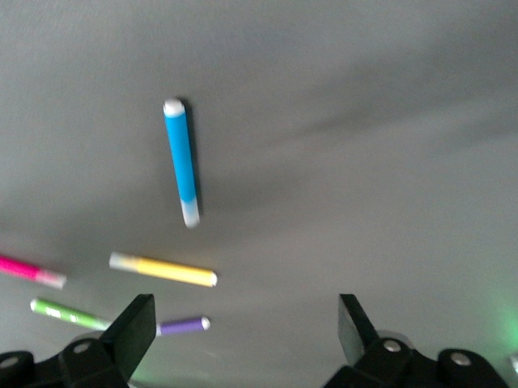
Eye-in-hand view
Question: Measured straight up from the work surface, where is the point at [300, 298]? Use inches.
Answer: 0.0

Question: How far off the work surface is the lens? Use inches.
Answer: 8.0

